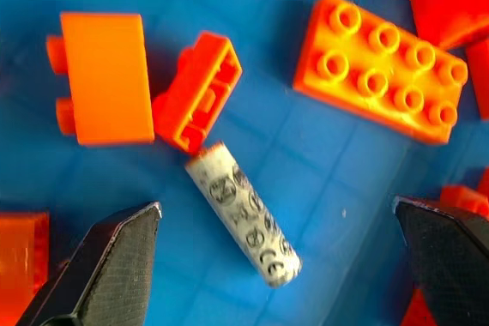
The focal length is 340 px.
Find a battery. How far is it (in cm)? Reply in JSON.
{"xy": [214, 171], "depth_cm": 9.1}
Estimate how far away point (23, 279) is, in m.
0.078
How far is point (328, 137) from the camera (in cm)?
11.5
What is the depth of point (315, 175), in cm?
11.5
